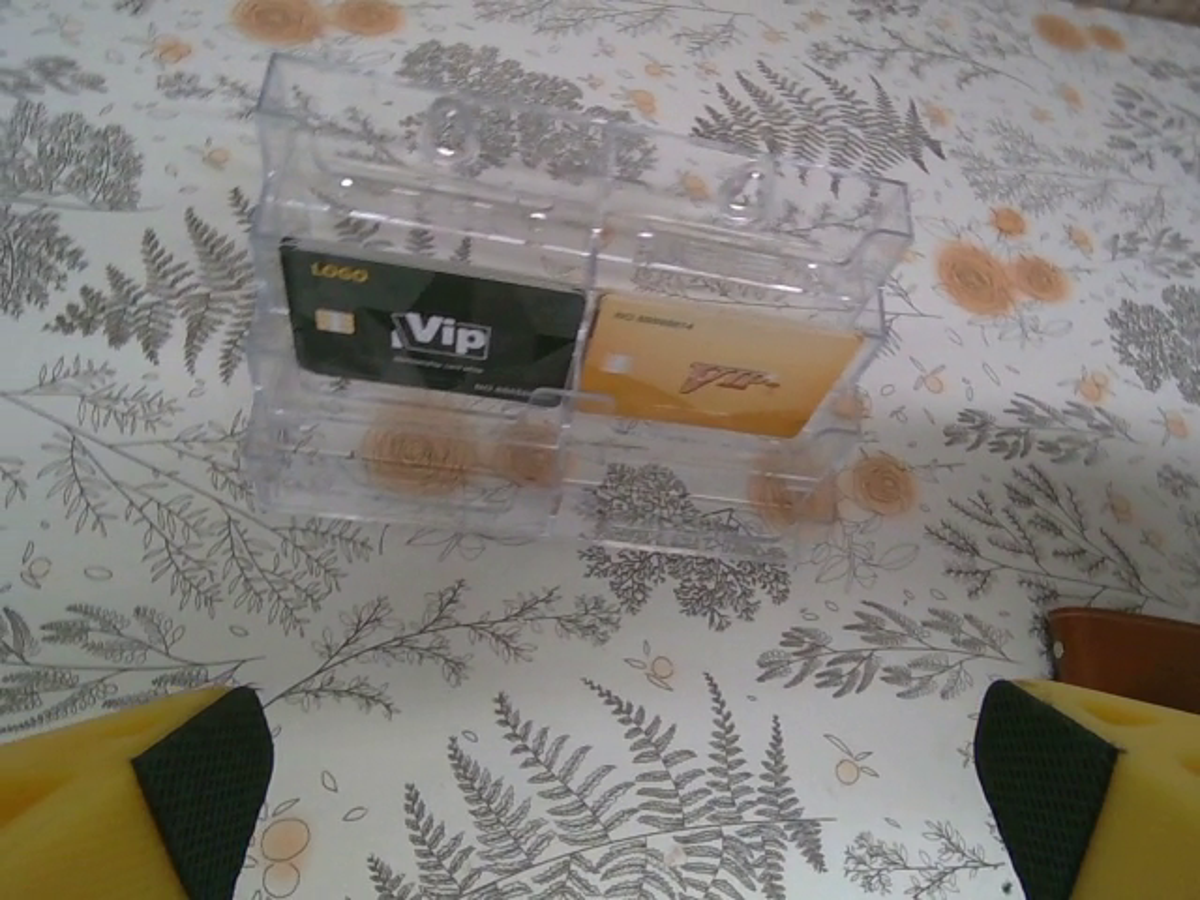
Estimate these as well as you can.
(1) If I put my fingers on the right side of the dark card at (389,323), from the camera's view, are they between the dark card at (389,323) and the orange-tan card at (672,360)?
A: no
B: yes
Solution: B
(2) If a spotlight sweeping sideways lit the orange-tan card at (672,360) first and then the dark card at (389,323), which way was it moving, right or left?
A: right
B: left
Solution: B
